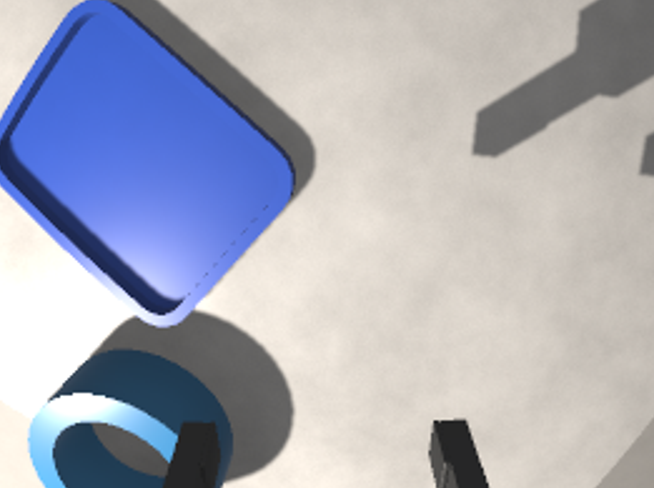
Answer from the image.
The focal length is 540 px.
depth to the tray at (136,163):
244 mm
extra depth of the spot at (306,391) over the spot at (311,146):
37 mm
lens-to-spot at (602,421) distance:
272 mm
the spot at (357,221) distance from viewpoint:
248 mm
